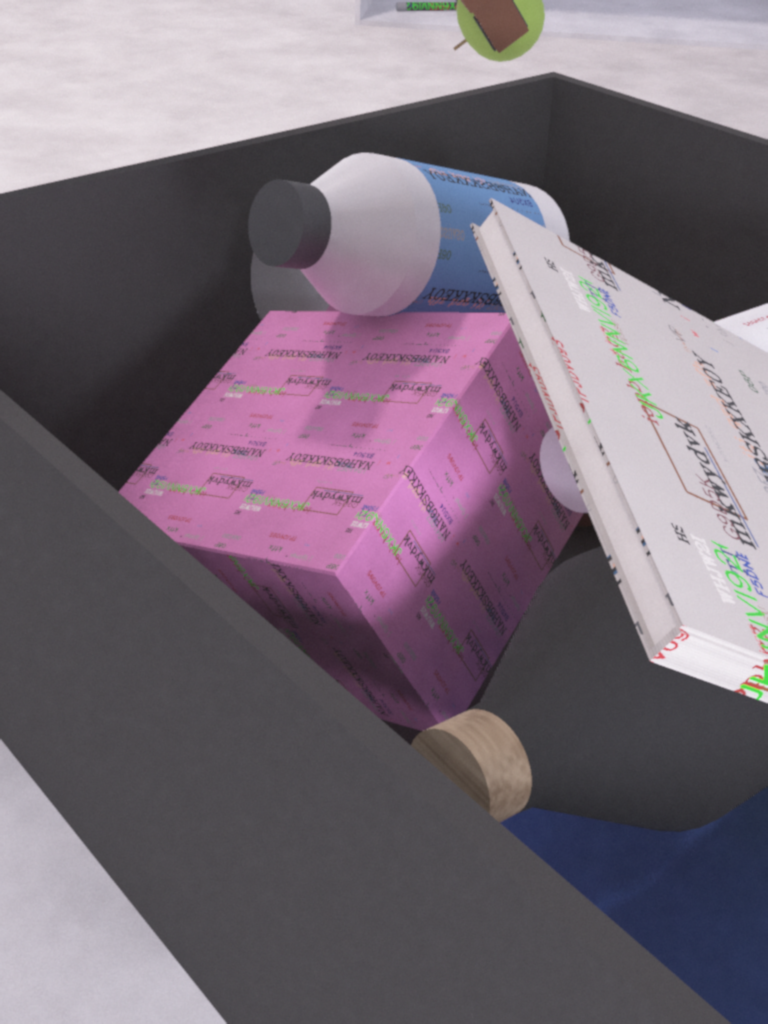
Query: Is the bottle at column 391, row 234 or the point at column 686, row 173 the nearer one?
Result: The bottle at column 391, row 234 is nearer.
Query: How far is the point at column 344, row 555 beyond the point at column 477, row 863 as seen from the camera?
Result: 6.1 inches, approximately.
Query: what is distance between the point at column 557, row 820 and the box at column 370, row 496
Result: Somewhere around 5.4 inches.
